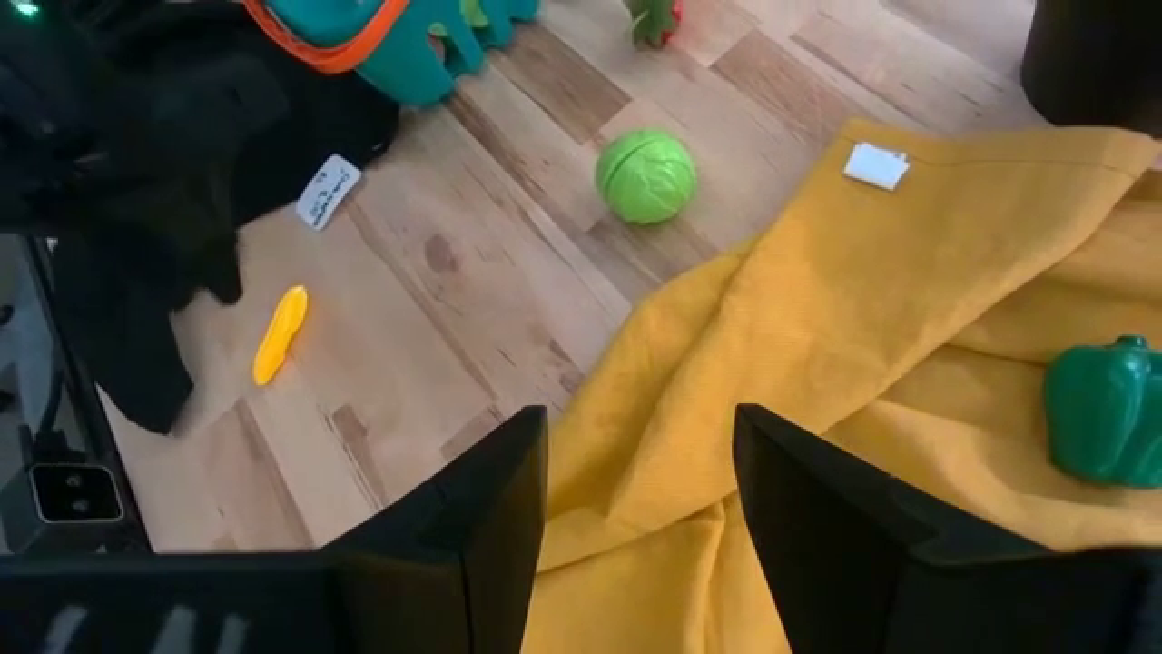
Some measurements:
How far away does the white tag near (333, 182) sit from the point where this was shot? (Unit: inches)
Maybe 16.0 inches.
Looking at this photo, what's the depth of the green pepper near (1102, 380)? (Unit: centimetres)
Roughly 21.7 centimetres.
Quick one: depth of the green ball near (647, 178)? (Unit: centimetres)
Roughly 29.9 centimetres.
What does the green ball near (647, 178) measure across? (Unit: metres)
Approximately 0.049 metres.
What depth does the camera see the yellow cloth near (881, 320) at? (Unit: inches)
I'd say 10.3 inches.
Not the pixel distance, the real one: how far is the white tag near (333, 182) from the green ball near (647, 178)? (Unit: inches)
The distance is about 9.3 inches.
